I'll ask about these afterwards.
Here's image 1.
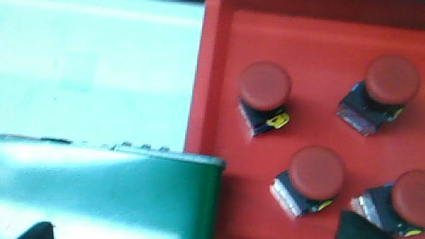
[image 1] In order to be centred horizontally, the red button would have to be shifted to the left.
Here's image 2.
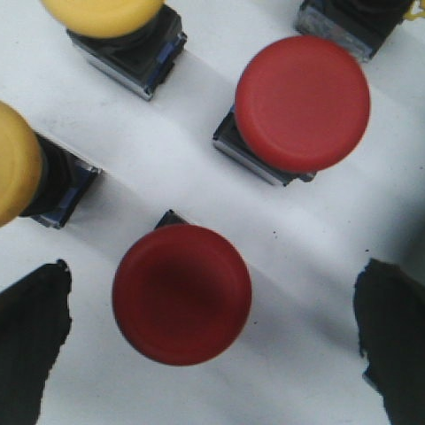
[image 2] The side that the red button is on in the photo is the right.
